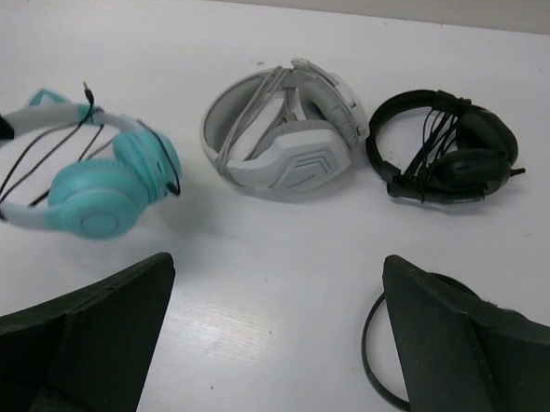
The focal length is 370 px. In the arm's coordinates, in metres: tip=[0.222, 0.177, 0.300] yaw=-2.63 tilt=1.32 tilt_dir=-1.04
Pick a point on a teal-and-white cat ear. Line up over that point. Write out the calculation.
Teal-and-white cat ear: at (45, 96)
Where the gripper would land: (308, 344)
Error right in the image ≈ -0.303 m
Error up in the image ≈ 0.264 m
Image right, in the arm's axes = (cos(yaw), sin(yaw)) = (cos(-2.63), sin(-2.63)) = (-0.872, -0.490)
Image up, in the arm's axes = (-sin(yaw), cos(yaw)) = (0.490, -0.872)
Move = error right · image right + error up · image up = -0.303 · (-0.872, -0.490) + 0.264 · (0.490, -0.872) = (0.394, -0.082) m
New position = tip + move = (0.222, 0.177) + (0.394, -0.082) = (0.616, 0.095) m
Distance to move = √(0.394² + (-0.082)²) = 0.402 m
Lined up to begin with (within 0.02 m)? 0.402 ≥ 0.02, so no
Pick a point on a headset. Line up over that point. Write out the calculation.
Headset: at (297, 155)
Where the gripper would land: (308, 344)
Error right in the image ≈ -0.006 m
Error up in the image ≈ 0.196 m
Image right, in the arm's axes = (cos(yaw), sin(yaw)) = (cos(-2.63), sin(-2.63)) = (-0.872, -0.490)
Image up, in the arm's axes = (-sin(yaw), cos(yaw)) = (0.490, -0.872)
Move = error right · image right + error up · image up = -0.006 · (-0.872, -0.490) + 0.196 · (0.490, -0.872) = (0.101, -0.168) m
New position = tip + move = (0.222, 0.177) + (0.101, -0.168) = (0.323, 0.009) m
Distance to move = √(0.101² + (-0.168)²) = 0.196 m
Lined up to begin with (within 0.02 m)? 0.196 ≥ 0.02, so no
